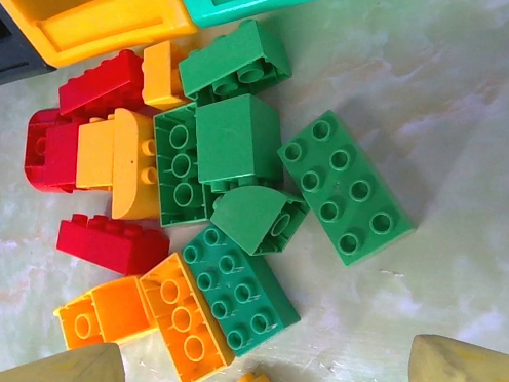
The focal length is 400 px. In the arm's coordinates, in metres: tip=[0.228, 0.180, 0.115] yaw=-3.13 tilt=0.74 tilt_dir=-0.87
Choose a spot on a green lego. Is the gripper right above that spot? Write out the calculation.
Green lego: at (359, 214)
Spot straight below the gripper: (380, 301)
Offset right in the picture ≈ -0.002 m
Offset up in the picture ≈ 0.039 m
Picture right, in the arm's axes = (cos(yaw), sin(yaw)) = (cos(-3.13), sin(-3.13)) = (-1.000, -0.012)
Picture up, in the arm's axes = (-sin(yaw), cos(yaw)) = (0.012, -1.000)
Move = offset right × picture right + offset up × picture up = -0.002 × (-1.000, -0.012) + 0.039 × (0.012, -1.000) = (0.002, -0.039) m
Goal = tip + move = (0.228, 0.180) + (0.002, -0.039) = (0.230, 0.141) m
Distance to move = √(0.002² + (-0.039)²) = 0.039 m
Lined up (within 0.02 m)? 0.039 ≥ 0.02, so no
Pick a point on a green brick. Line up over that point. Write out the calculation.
Green brick: at (261, 217)
Spot straight below the gripper: (380, 301)
Offset right in the picture ≈ -0.042 m
Offset up in the picture ≈ 0.039 m
Picture right, in the arm's axes = (cos(yaw), sin(yaw)) = (cos(-3.13), sin(-3.13)) = (-1.000, -0.012)
Picture up, in the arm's axes = (-sin(yaw), cos(yaw)) = (0.012, -1.000)
Move = offset right × picture right + offset up × picture up = -0.042 × (-1.000, -0.012) + 0.039 × (0.012, -1.000) = (0.042, -0.038) m
Goal = tip + move = (0.228, 0.180) + (0.042, -0.038) = (0.270, 0.142) m
Distance to move = √(0.042² + (-0.038)²) = 0.057 m
Lined up before the move (within 0.02 m)? 0.057 ≥ 0.02, so no
